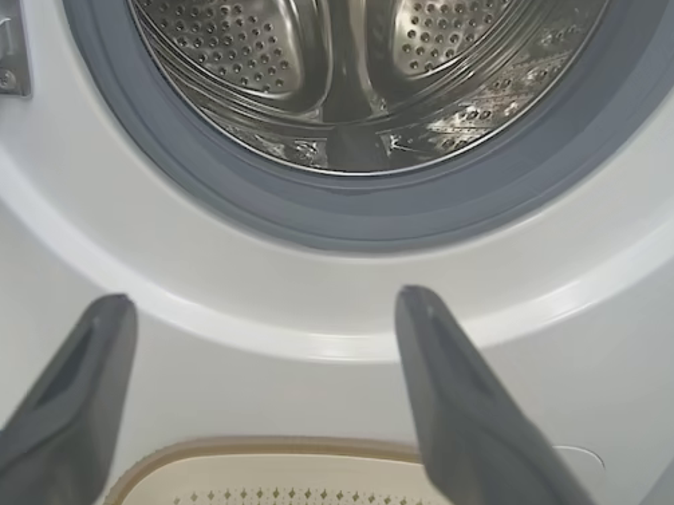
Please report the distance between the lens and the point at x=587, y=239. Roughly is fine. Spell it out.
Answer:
forty-two centimetres
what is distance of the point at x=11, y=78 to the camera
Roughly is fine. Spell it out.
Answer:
thirty-one centimetres
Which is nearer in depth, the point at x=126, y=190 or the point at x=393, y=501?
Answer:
the point at x=126, y=190
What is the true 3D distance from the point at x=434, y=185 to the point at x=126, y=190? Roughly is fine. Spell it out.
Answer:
eighteen centimetres
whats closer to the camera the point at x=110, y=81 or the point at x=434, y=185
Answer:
the point at x=110, y=81
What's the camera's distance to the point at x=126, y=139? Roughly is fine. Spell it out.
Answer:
thirty-four centimetres
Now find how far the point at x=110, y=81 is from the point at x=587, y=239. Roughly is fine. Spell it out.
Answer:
twenty-nine centimetres
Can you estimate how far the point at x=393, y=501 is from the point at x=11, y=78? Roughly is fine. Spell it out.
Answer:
thirty-eight centimetres
